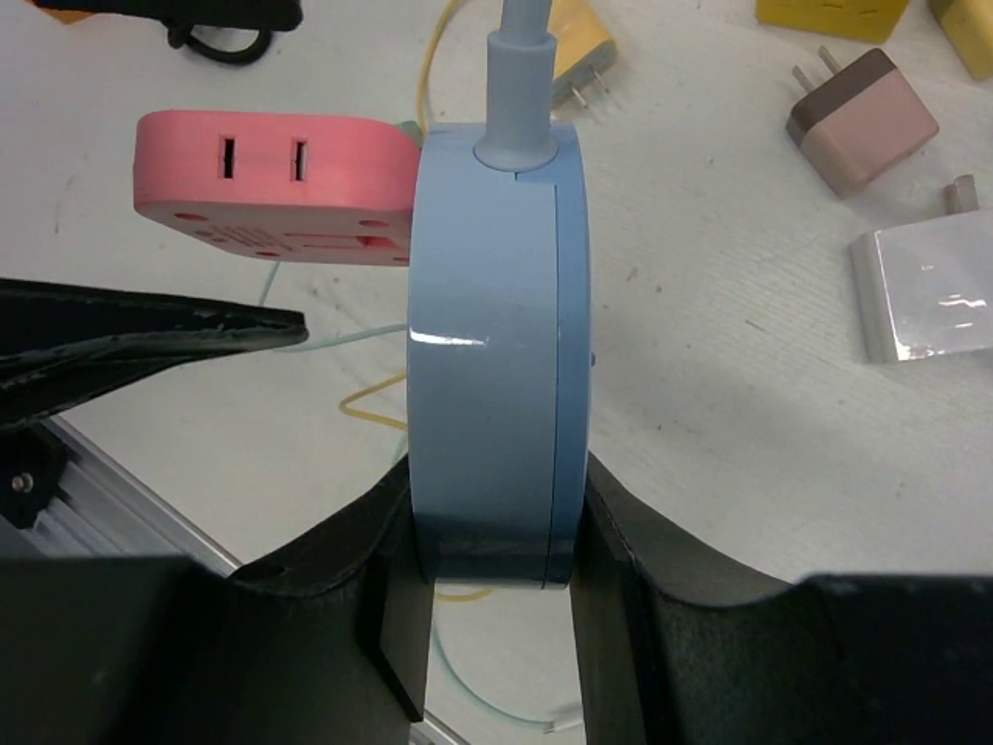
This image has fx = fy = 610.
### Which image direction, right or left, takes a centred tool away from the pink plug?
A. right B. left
A

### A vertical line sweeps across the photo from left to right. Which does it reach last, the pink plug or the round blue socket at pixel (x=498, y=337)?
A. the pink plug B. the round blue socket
B

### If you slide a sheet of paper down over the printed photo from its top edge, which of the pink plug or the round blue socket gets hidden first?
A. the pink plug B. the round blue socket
A

